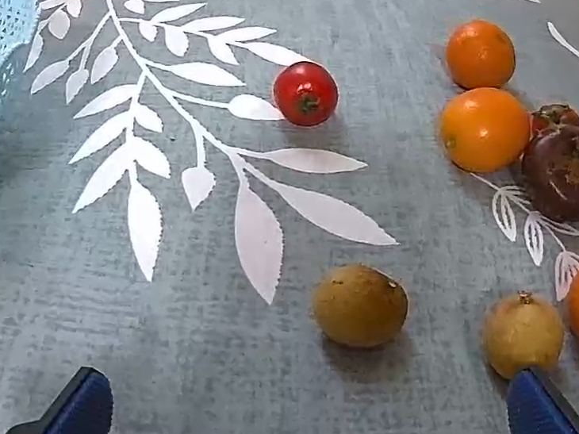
Exceeds 2.5 inches in width: the cherry tomato at pixel <304, 89>? Write 1 for yes and 0 for no. 0
the depth at the cherry tomato at pixel <304, 89>? (in inches) 8.1 inches
